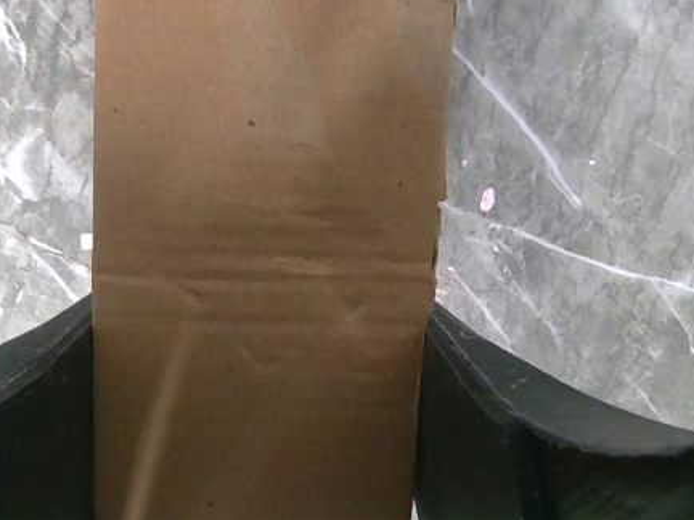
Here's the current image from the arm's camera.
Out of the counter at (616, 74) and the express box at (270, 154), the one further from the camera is the counter.
